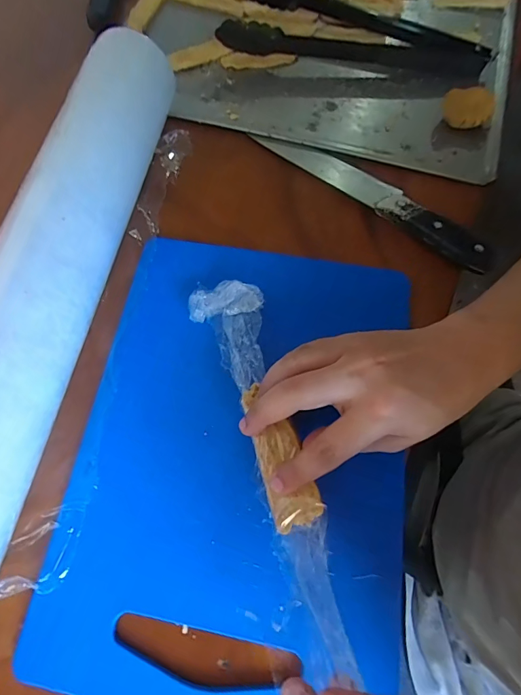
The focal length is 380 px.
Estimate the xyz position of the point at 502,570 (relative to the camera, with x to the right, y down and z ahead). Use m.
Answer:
(0.192, 0.180, 0.330)

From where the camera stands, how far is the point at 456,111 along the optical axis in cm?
42.0

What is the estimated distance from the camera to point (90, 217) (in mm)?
278

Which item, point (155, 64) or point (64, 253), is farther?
point (155, 64)

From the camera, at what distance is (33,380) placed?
23.5cm

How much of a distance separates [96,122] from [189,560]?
0.359m

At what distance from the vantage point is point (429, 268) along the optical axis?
1.189 ft

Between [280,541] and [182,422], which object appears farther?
[182,422]

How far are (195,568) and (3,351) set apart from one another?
0.621ft

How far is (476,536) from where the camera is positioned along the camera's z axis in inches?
14.25

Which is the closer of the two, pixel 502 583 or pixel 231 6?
pixel 502 583

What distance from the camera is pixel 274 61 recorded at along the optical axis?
449mm

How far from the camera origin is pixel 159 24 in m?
0.482

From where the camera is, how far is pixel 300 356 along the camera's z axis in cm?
25.7

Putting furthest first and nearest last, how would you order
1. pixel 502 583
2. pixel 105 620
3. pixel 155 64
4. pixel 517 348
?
pixel 155 64 > pixel 502 583 > pixel 517 348 > pixel 105 620

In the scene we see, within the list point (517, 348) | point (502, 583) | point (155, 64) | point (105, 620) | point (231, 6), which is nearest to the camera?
point (105, 620)

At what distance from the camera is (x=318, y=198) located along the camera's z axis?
38.2 centimetres

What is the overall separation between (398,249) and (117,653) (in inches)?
14.82

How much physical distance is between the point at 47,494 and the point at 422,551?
0.372 m

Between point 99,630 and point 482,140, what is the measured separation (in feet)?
1.794

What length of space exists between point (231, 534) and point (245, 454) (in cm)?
5.5

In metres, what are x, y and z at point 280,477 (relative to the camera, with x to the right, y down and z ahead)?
(0.011, 0.085, 0.254)

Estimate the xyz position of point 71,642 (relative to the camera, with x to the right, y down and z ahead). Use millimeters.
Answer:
(-121, 188, 233)
